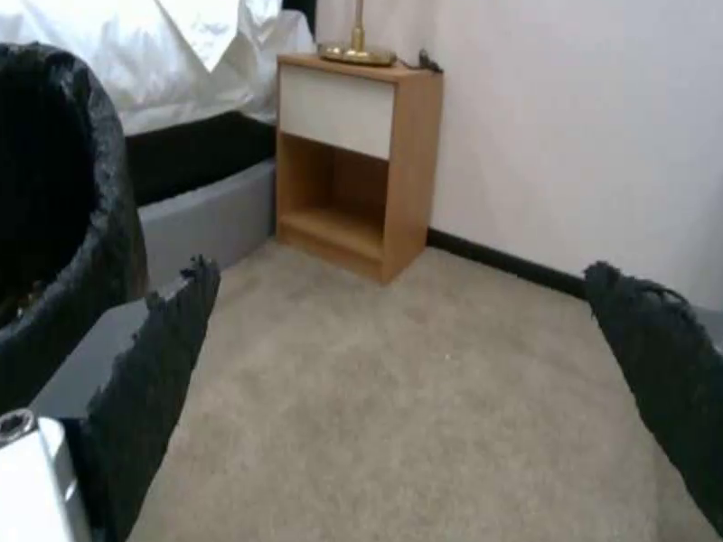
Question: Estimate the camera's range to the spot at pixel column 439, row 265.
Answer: 55.6 in

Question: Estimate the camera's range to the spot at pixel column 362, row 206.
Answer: 61.6 in

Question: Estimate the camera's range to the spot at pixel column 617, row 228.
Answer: 48.1 in

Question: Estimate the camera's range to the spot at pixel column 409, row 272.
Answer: 53.6 in

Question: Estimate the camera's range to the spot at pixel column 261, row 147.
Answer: 54.6 in

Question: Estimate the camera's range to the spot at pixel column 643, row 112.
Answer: 44.6 in

